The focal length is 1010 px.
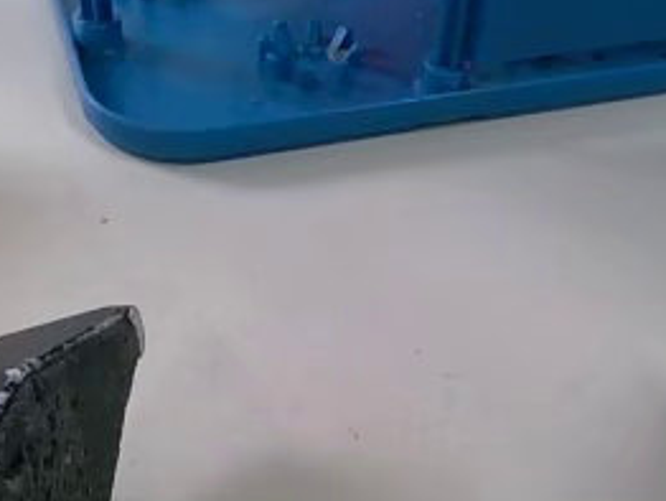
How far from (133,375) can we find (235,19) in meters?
0.084

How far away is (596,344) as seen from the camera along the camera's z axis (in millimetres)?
126

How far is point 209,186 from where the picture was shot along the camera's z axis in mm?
144

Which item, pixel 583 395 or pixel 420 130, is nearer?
pixel 583 395

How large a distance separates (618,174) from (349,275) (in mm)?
48

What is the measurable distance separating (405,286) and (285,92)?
4.1cm

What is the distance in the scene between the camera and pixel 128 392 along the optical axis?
0.344 feet

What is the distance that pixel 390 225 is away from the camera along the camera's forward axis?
0.458ft

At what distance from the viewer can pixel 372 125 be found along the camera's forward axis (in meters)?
0.153

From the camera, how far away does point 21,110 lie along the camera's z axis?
0.155 m

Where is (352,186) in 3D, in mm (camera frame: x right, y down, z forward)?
(3, -9, 145)

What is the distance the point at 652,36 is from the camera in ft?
0.527

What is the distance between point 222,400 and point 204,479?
1.1cm

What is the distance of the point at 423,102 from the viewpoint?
154 mm

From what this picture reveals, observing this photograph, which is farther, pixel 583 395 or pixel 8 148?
pixel 8 148

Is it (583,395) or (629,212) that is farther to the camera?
(629,212)

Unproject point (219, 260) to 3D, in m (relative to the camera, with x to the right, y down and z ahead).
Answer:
(-0.015, 0.001, 0.133)

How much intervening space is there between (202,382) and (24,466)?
0.044 meters

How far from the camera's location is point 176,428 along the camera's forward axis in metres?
0.113

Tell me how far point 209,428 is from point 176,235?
0.105 ft

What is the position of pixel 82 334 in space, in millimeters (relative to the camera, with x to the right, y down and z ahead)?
(-22, 7, 91)
